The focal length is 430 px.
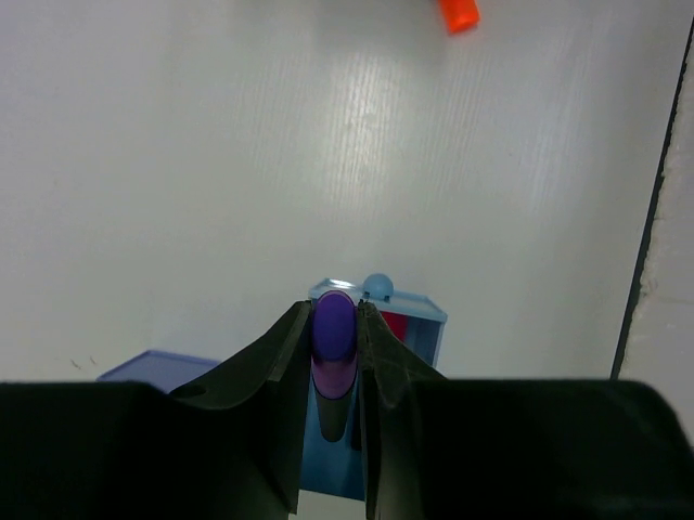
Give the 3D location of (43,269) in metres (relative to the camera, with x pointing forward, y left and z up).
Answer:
(0.385, 0.281, -0.008)

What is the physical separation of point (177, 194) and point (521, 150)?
11.88 inches

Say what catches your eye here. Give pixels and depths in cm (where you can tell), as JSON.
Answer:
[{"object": "purple-capped black highlighter", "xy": [334, 345], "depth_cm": 12.2}, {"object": "round blue knob", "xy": [377, 286], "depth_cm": 25.8}, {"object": "light blue drawer", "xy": [418, 309]}]

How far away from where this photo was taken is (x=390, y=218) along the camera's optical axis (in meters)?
0.370

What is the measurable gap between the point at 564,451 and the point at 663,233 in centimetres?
41.4

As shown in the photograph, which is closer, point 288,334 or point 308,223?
point 288,334

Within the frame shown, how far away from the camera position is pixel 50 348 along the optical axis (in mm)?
391

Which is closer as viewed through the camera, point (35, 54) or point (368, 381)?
point (368, 381)

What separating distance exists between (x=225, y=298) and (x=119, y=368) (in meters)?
0.099

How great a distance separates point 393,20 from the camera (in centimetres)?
35.7

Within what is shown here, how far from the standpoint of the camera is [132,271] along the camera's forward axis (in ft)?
1.255

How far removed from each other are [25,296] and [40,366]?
67 millimetres

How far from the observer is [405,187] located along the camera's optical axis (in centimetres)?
36.8

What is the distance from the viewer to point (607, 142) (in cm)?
35.8

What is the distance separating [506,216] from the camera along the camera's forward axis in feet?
1.202

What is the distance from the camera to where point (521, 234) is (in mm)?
367

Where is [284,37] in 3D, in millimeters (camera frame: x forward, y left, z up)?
(361, 57, 191)

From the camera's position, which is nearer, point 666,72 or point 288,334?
point 288,334
